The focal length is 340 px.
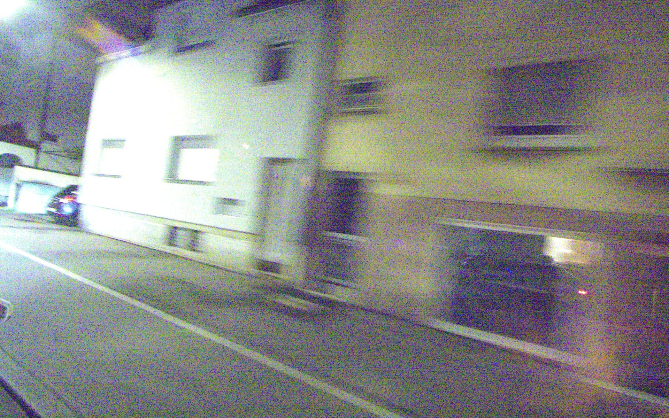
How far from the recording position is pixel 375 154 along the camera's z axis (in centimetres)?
610

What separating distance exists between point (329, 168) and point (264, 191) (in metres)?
1.61

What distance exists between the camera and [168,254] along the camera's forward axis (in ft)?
27.4

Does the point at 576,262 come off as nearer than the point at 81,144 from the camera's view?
Yes

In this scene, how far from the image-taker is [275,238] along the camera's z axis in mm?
7347

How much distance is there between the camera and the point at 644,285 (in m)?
4.49

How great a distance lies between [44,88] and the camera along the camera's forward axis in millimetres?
18140

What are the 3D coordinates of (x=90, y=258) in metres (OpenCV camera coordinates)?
(-4.89, 0.77, 6.86)

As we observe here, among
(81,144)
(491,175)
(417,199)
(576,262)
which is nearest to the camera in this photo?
(576,262)

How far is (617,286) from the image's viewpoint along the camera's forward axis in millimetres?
4234

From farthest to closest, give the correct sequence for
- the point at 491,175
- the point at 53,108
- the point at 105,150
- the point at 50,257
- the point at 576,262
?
1. the point at 53,108
2. the point at 105,150
3. the point at 50,257
4. the point at 491,175
5. the point at 576,262

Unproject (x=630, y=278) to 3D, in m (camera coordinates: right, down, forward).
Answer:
(3.78, 0.74, 4.42)

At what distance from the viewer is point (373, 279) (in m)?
5.82

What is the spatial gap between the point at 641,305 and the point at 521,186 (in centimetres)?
208

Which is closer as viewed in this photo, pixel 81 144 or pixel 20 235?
pixel 20 235

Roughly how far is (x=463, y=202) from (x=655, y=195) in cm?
221

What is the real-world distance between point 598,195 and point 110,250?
364 inches

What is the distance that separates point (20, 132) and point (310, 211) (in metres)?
20.0

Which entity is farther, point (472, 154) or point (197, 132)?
point (197, 132)

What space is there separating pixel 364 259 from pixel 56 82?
70.2 feet

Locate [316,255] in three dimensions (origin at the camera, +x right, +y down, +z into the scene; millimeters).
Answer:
(-380, 676, 6590)

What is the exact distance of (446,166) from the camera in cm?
546

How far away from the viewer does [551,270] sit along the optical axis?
4629 mm
